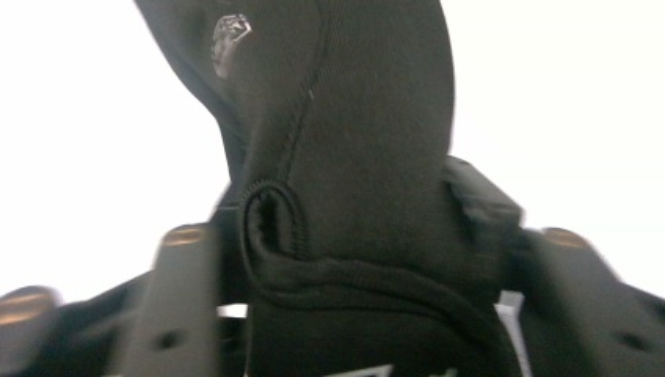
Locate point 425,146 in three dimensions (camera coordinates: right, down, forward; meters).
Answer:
(0.024, -0.011, 0.089)

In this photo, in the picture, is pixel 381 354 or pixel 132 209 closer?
pixel 381 354

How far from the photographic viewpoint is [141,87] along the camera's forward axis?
127 millimetres

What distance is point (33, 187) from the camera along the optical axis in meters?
0.121

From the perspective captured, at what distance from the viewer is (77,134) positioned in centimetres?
12.7

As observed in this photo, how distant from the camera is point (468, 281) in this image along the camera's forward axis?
79 millimetres

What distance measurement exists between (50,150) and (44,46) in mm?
47

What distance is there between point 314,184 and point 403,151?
0.025 m

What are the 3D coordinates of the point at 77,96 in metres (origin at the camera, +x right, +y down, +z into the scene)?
(-0.099, -0.036, 0.131)

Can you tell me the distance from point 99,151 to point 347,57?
0.323ft

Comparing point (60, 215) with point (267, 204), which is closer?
point (267, 204)

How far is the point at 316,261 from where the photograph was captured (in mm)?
80

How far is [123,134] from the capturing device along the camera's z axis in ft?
0.413

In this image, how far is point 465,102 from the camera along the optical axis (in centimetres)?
12.4

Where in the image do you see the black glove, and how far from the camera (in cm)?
(353, 142), 8.7 cm

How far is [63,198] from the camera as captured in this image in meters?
0.120

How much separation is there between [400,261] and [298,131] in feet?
0.135
